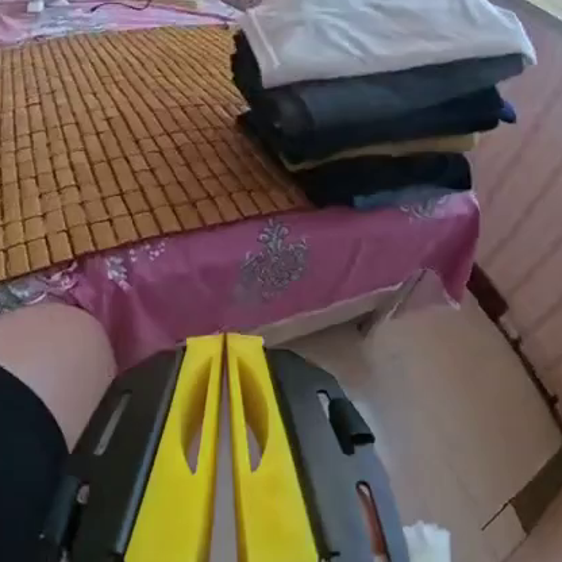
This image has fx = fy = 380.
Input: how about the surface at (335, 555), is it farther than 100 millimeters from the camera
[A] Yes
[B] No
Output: [B]
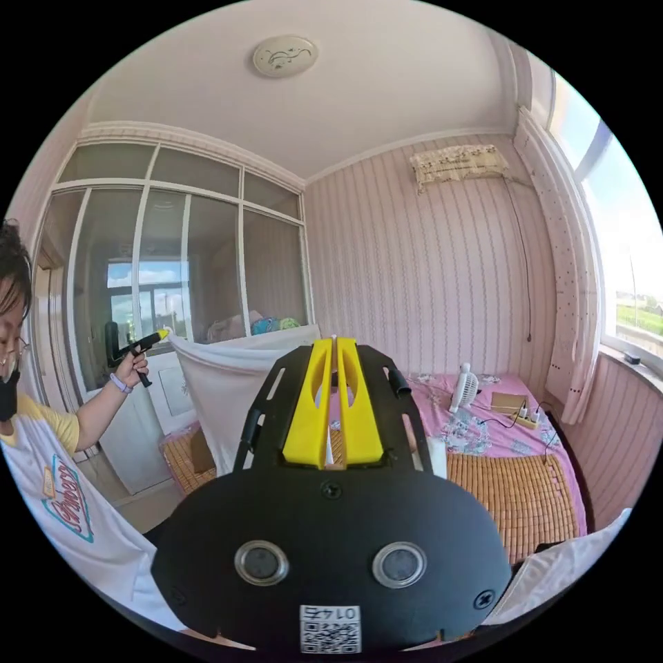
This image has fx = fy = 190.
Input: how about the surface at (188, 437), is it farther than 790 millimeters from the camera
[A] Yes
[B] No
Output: [A]
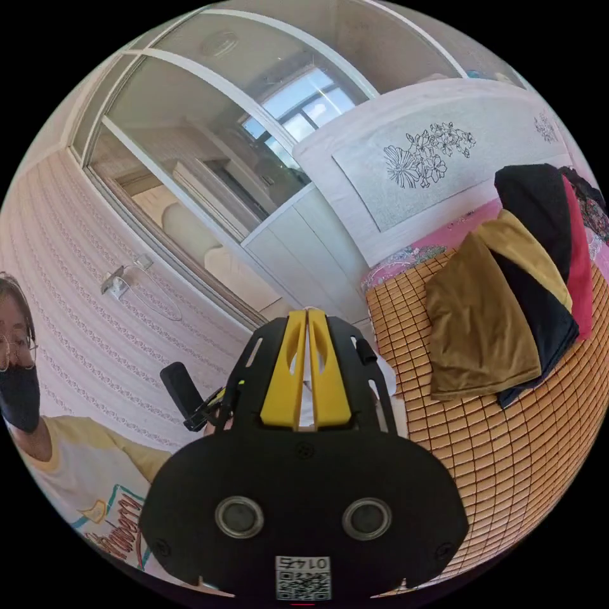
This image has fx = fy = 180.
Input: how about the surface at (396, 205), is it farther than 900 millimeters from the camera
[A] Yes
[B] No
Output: [B]
